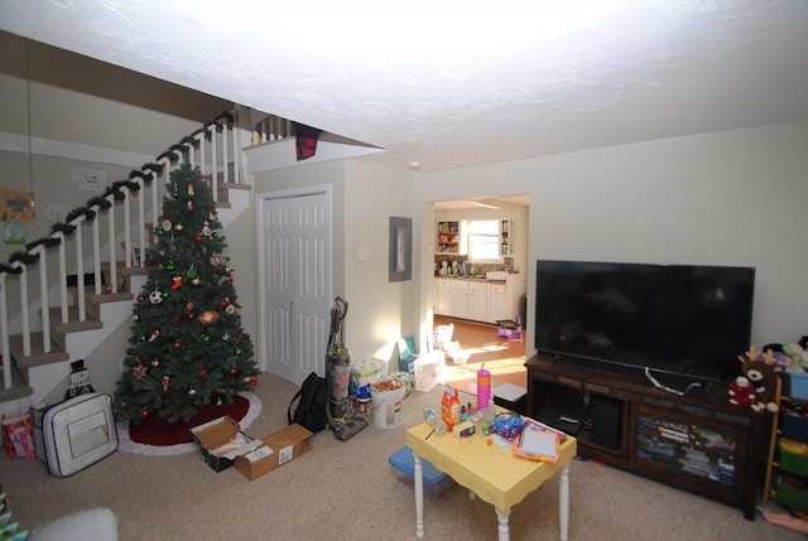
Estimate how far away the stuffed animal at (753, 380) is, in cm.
211.3
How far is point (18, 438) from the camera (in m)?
2.658
